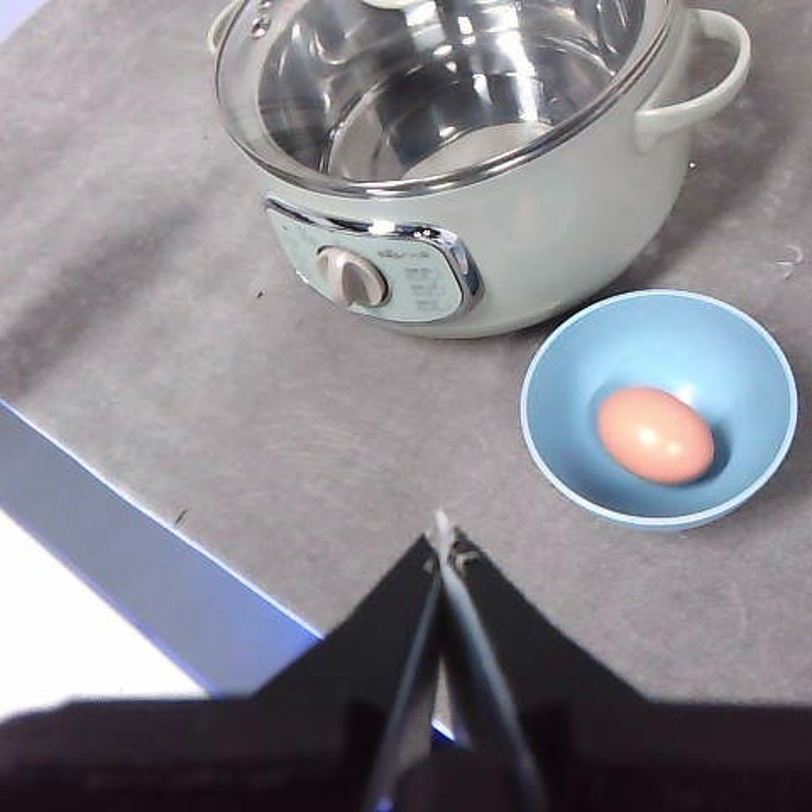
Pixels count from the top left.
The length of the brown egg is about six centimetres.
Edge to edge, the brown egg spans four centimetres.
